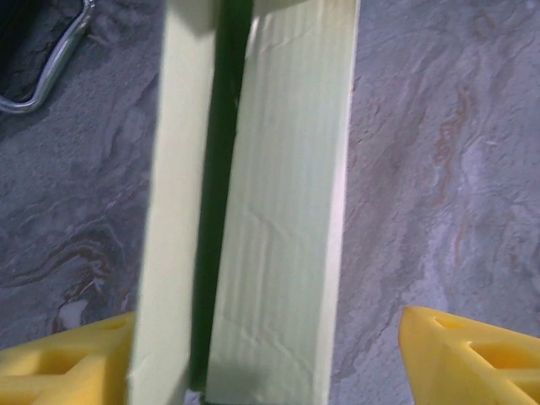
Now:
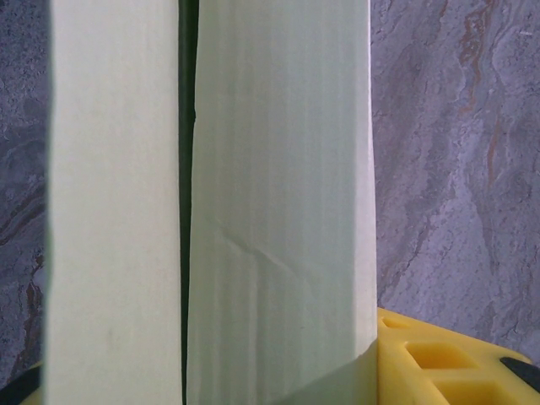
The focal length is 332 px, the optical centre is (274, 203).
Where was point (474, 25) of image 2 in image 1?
[447, 133]
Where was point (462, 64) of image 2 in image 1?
[436, 164]
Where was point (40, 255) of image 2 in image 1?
[68, 293]
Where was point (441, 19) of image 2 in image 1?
[420, 126]
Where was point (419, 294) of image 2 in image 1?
[388, 361]
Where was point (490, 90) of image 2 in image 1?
[459, 188]
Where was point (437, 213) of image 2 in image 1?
[408, 291]
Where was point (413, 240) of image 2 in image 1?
[385, 313]
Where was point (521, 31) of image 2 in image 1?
[487, 141]
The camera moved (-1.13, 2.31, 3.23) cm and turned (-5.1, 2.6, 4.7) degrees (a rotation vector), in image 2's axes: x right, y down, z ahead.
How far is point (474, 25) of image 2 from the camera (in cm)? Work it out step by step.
In image 1: (447, 133)
Lens distortion: small
Without the rotation = (447, 133) rotated by (5.1, -2.6, -4.7) degrees = (425, 90)
Shift in y = 90 - 25 = 65 px
Pixels from centre = 90 - 203 = -113 px
Depth = (focal length * move down - pixels from centre * move ahead) / shift = (332 * 2.31 - (-113) * 3.23) / 65 = (766.92 - (-364.99)) / 65 = 1131.91 / 65 = 17.4 cm
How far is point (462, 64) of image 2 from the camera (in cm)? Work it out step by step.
In image 1: (436, 164)
Lens distortion: small
Without the rotation = (436, 164) rotated by (5.1, -2.6, -4.7) degrees = (415, 122)
Shift in y = 122 - 64 = 58 px
Pixels from centre = 122 - 203 = -81 px
Depth = (focal length * move down - pixels from centre * move ahead) / shift = (332 * 2.31 - (-81) * 3.23) / 58 = (766.92 - (-261.63)) / 58 = 1028.55 / 58 = 17.7 cm
